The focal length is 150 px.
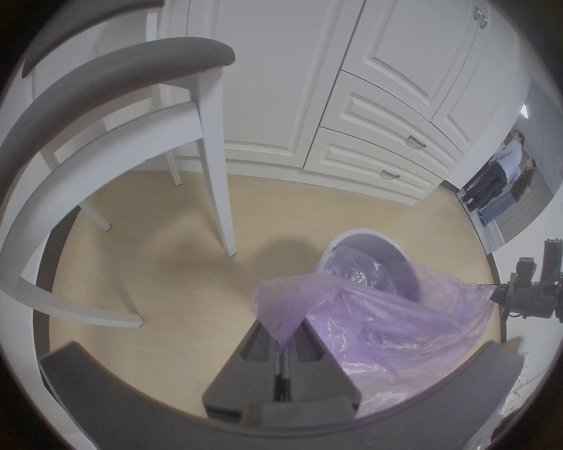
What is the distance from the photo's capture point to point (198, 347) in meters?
0.281

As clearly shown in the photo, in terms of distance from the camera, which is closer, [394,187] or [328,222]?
[328,222]

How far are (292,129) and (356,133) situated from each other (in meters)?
0.217

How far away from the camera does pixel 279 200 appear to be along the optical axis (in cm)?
57.6

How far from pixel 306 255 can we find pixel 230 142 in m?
0.456

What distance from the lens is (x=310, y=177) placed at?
62.7 centimetres

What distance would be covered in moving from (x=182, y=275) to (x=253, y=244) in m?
0.226

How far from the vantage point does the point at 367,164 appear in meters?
0.542

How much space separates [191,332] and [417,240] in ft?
3.350

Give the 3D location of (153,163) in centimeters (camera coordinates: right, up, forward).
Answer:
(-54.1, 26.4, 49.9)

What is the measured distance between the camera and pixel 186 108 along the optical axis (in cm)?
10.2

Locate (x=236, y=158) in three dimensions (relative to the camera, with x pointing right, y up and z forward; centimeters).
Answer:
(-16.4, 25.0, 52.3)

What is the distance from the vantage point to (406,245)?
59.1 cm

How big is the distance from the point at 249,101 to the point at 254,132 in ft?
0.336

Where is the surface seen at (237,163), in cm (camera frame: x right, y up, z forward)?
(-17.0, 24.2, 55.1)

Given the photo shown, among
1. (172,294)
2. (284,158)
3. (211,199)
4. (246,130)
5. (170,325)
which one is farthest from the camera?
(284,158)

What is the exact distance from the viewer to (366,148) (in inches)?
19.00

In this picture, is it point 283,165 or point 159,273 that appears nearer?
point 159,273

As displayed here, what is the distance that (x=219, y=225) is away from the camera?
29.2 cm

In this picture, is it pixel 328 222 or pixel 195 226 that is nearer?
pixel 195 226

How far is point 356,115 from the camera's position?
38.3 cm

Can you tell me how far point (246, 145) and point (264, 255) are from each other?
377 mm

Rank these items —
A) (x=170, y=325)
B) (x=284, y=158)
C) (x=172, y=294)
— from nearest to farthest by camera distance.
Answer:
(x=170, y=325), (x=172, y=294), (x=284, y=158)
